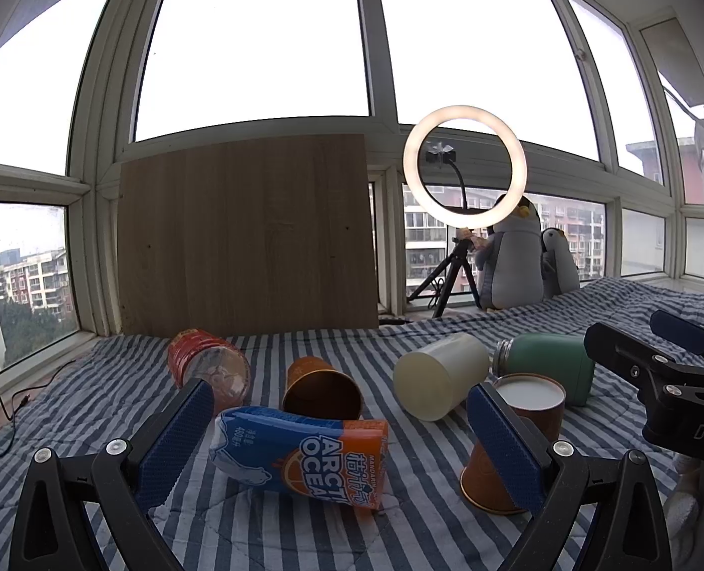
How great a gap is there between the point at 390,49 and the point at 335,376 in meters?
0.807

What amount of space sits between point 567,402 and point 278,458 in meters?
0.298

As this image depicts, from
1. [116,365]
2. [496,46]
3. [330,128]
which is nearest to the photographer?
[116,365]

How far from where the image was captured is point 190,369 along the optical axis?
0.921ft

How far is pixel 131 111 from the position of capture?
526mm

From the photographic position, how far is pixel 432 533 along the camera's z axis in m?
0.146

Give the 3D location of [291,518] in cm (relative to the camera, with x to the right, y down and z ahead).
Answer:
(-4.0, 16.1, 16.6)

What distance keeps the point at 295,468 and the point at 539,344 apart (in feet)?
0.908

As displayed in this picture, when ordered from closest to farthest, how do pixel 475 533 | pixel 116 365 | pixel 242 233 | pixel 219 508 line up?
1. pixel 475 533
2. pixel 219 508
3. pixel 116 365
4. pixel 242 233

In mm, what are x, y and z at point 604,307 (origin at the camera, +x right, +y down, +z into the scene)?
(600, 49, 548)

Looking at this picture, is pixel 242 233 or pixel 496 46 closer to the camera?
pixel 242 233

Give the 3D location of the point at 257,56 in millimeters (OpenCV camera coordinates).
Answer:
(-225, -565, 576)

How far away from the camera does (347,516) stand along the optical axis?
0.169 metres

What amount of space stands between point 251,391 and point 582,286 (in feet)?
3.016

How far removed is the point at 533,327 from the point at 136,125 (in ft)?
3.299

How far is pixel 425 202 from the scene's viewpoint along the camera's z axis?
2.054 feet

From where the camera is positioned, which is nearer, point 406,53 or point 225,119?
point 225,119

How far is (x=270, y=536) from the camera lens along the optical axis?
0.148 metres

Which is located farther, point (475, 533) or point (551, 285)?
point (551, 285)

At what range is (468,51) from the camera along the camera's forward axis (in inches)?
26.42

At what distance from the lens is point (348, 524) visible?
0.529 feet

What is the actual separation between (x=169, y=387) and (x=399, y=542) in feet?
1.146

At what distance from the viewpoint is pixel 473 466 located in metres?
0.176
